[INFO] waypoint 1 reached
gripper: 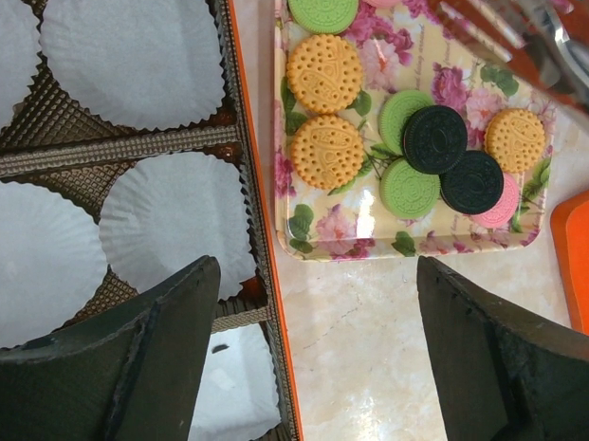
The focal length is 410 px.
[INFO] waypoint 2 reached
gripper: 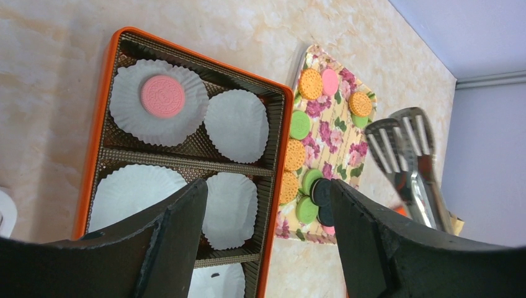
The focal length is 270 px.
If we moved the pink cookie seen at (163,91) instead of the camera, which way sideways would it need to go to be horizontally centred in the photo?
right

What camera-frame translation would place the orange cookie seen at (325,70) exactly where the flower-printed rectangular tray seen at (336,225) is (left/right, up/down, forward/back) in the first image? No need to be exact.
right 0 inches, then down 4 inches, then forward 1 inch

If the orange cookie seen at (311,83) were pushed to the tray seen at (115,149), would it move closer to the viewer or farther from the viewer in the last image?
closer

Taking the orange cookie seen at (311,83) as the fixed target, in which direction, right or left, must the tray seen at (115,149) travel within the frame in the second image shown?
right

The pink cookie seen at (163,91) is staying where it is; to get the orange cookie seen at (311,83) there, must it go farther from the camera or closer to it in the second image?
closer

